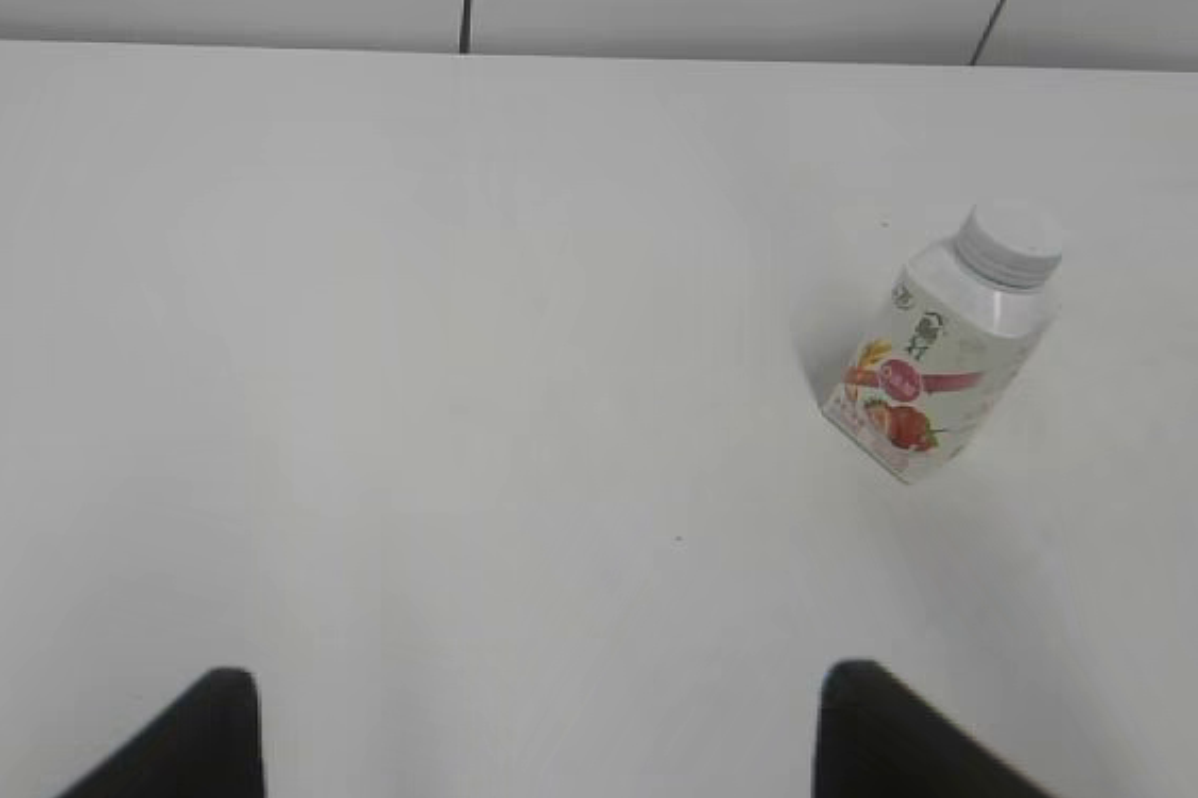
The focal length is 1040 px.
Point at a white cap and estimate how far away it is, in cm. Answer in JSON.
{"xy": [1011, 243], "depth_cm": 41.2}
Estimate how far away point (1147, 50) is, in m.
0.784
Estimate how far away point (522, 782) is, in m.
0.364
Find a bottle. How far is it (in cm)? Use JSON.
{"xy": [969, 309], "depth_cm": 42.4}
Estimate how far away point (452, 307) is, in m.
0.530
